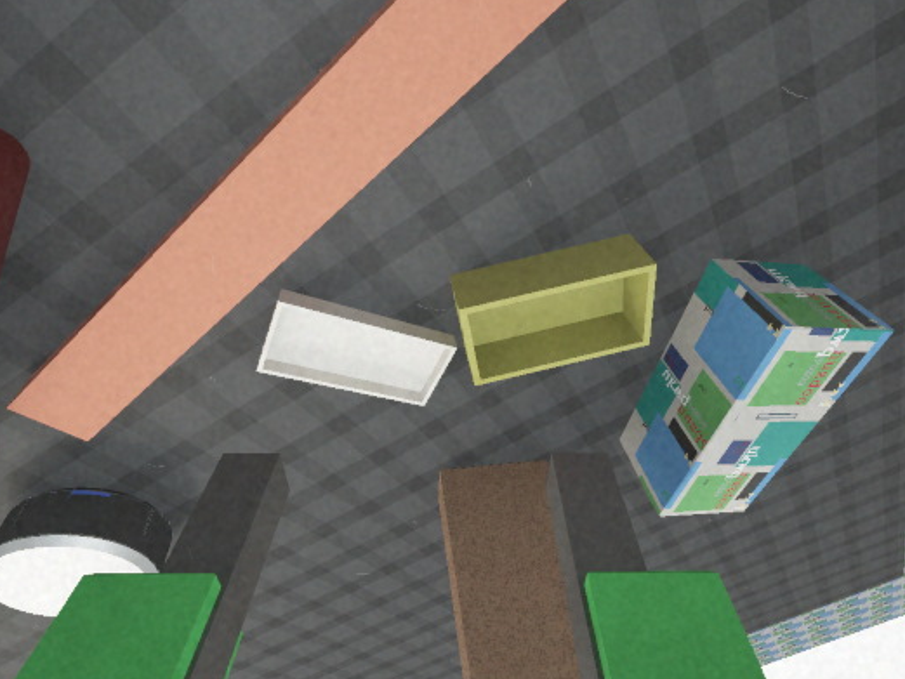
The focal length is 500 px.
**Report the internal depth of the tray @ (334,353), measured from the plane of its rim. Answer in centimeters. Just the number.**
0.8

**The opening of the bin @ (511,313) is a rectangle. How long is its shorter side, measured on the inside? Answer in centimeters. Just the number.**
4.1

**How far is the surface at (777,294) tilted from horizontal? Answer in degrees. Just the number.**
90

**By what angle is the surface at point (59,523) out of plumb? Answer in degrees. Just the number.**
0

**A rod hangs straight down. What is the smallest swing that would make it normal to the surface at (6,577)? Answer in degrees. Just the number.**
0

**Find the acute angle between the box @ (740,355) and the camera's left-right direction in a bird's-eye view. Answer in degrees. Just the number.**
82

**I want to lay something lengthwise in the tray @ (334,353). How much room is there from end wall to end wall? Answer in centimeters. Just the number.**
8.2

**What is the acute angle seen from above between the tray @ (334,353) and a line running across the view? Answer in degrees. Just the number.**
25

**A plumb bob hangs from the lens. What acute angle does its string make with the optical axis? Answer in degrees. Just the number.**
40

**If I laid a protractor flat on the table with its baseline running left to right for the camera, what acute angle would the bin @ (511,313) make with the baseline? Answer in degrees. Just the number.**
10

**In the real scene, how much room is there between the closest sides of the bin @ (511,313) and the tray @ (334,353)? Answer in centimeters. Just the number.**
0.4

